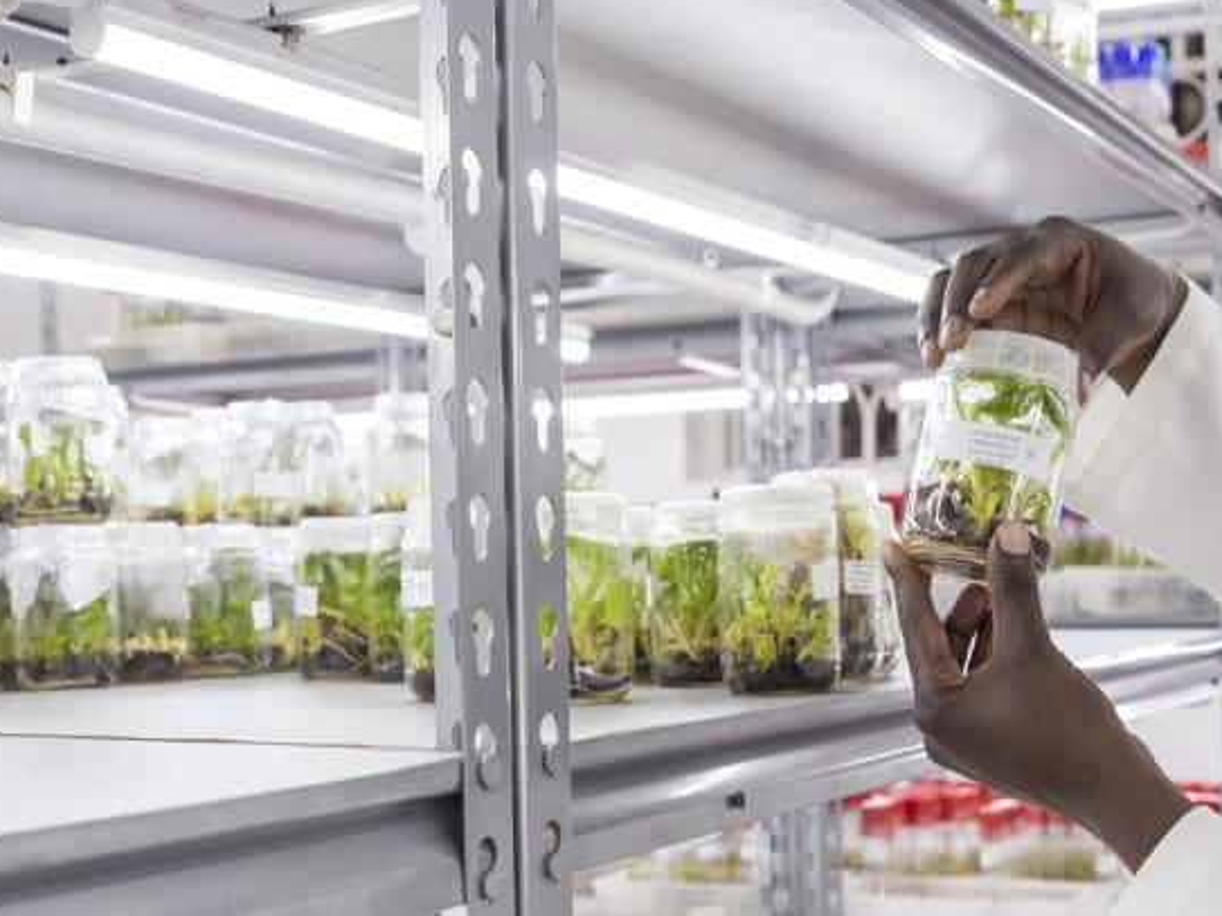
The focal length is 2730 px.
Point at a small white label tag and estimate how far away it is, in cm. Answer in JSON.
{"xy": [998, 448], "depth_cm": 128.9}
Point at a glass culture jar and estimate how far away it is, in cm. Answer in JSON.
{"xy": [991, 451], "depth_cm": 128.9}
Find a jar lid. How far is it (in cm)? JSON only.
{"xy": [1018, 358], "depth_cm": 131.9}
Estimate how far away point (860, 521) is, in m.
1.60
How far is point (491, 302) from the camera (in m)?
1.17
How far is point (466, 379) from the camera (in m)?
1.16
